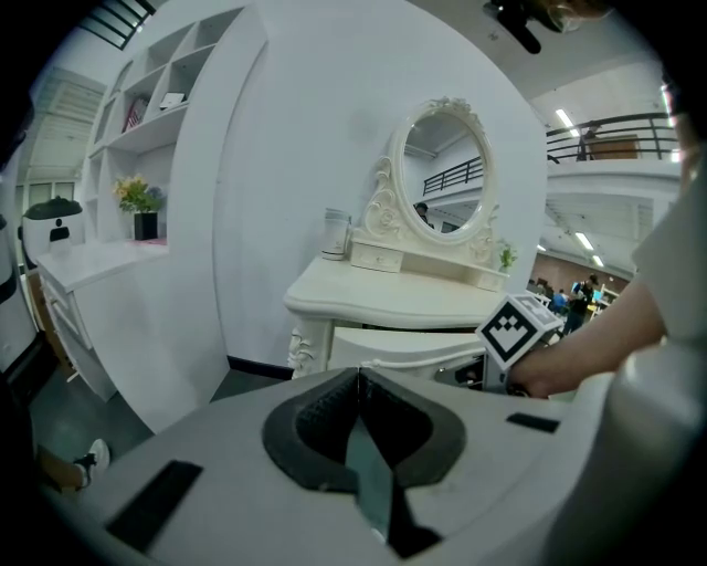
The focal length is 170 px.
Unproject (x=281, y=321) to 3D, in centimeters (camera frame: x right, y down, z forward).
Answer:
(-35.5, 18.9, 76.1)

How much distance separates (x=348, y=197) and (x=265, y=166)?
364mm

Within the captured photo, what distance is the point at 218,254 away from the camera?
0.625 m

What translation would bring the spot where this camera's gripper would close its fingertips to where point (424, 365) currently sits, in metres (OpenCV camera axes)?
(0.107, 0.081, 0.131)

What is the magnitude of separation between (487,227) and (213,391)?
64.94 inches

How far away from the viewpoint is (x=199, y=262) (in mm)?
536

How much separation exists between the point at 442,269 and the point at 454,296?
26.4 cm

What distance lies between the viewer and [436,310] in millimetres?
304

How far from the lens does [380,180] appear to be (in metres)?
0.564

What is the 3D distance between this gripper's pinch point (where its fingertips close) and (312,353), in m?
0.227

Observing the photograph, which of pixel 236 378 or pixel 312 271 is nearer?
pixel 312 271

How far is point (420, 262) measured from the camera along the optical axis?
619mm

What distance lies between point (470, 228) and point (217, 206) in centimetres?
113.1

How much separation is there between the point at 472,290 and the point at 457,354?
405mm

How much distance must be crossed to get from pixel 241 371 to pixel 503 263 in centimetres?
159.8

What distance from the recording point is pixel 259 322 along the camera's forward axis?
753 millimetres

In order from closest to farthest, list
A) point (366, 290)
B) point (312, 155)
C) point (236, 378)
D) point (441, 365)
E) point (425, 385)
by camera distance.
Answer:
point (425, 385)
point (441, 365)
point (366, 290)
point (312, 155)
point (236, 378)

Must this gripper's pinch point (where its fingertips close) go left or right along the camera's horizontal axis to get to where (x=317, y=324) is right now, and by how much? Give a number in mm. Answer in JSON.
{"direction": "left", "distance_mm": 73}

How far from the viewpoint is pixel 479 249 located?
2.225 feet

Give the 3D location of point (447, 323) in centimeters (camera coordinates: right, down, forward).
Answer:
(17.7, 7.7, 28.3)

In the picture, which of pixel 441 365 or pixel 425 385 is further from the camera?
pixel 441 365

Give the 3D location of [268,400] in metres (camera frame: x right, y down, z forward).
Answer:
(-0.038, 0.053, 0.060)

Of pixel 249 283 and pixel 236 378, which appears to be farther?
pixel 236 378

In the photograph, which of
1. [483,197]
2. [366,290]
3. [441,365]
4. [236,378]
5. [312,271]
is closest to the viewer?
[441,365]

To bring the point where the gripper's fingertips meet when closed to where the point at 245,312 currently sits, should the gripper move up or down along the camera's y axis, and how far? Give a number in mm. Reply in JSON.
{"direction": "down", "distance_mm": 93}

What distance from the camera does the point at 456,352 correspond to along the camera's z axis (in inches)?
10.29

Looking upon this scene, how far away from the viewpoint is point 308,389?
0.237ft
